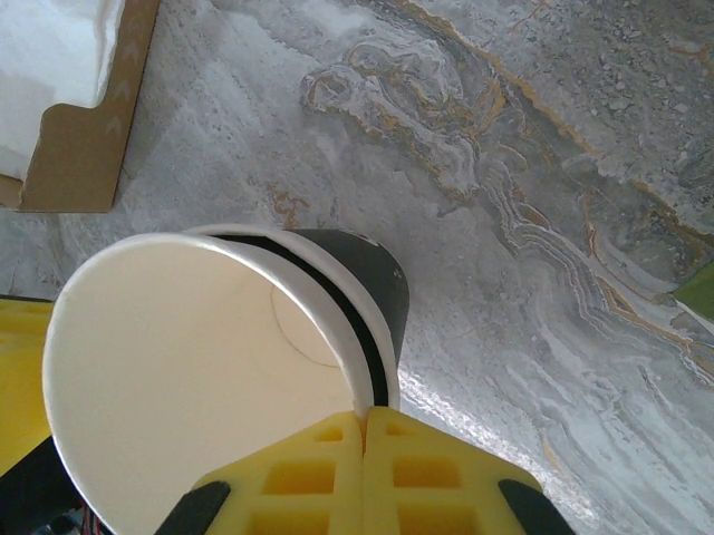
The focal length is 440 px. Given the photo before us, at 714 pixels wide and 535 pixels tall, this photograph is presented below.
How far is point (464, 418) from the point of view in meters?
0.222

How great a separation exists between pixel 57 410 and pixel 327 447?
8.1 cm

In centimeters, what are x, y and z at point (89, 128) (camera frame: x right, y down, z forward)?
(-14.8, -7.7, 23.7)

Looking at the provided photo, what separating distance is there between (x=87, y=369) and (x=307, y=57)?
179mm

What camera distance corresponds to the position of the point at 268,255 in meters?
0.094

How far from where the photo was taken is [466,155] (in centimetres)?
20.4

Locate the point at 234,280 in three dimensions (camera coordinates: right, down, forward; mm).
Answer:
(-41, 4, 145)

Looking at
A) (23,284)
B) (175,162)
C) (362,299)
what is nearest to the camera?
(362,299)

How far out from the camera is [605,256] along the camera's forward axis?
19.0cm

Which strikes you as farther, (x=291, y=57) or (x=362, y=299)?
(x=291, y=57)

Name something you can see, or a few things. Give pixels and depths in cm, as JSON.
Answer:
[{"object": "table", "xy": [457, 407], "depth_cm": 22.2}, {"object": "cup", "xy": [190, 368], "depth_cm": 14.3}]

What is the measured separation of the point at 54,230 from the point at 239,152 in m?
0.162

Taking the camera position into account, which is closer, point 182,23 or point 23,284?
point 182,23

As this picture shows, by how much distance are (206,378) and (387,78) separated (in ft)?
0.520

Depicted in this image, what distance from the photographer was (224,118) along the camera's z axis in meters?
0.244

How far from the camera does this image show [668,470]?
0.634 ft

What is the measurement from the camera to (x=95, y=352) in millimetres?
117

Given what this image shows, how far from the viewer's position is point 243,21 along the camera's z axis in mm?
232
